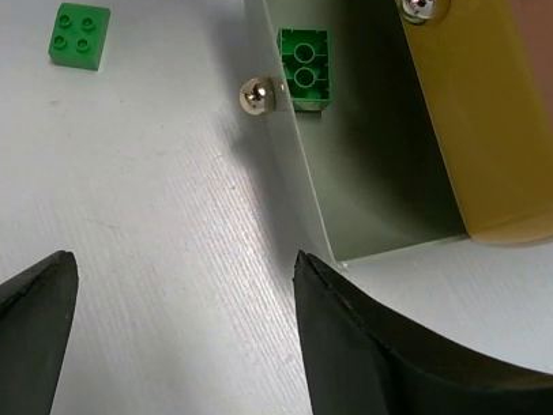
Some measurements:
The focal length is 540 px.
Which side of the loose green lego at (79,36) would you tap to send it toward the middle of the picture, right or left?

left

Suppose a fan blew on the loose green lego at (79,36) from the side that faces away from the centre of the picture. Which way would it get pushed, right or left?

right

